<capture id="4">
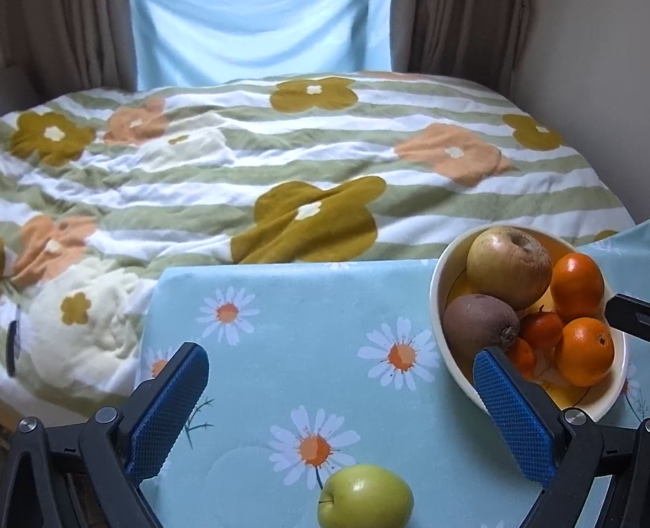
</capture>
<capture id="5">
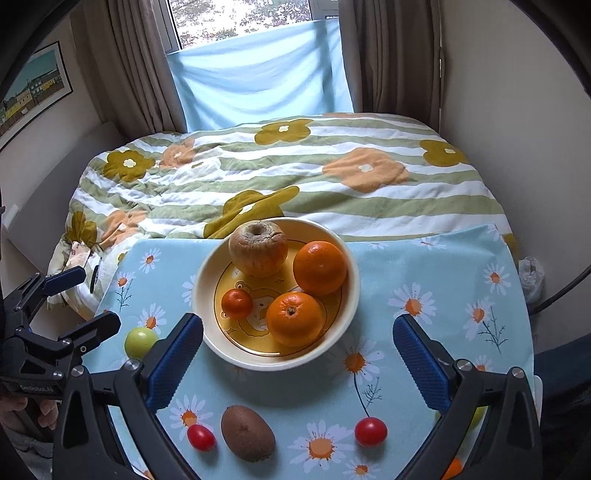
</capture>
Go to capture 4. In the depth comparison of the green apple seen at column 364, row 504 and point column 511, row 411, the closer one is point column 511, row 411.
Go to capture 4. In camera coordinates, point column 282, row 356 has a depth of 24 cm.
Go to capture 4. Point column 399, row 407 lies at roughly 21 cm from the camera.
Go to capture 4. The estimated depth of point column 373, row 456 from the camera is 19 cm.
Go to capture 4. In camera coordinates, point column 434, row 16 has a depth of 98 cm.
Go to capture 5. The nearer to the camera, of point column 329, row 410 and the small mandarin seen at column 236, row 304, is point column 329, row 410.
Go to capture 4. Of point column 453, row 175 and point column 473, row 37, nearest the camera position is point column 453, row 175.
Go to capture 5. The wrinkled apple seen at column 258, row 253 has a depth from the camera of 25 cm.
